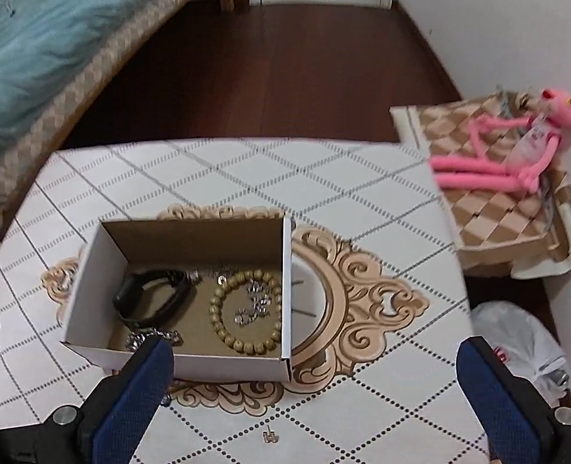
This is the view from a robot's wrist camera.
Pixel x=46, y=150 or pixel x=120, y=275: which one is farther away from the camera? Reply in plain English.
Pixel x=46, y=150, I'd say.
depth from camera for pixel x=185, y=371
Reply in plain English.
Around 26.1 cm.
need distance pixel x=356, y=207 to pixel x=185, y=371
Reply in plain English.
Close to 24.5 cm.
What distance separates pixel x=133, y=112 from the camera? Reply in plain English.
Approximately 130.1 cm.
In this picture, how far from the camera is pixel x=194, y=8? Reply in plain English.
Maybe 202.2 cm.
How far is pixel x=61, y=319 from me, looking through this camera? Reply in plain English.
I'd say 31.7 cm.
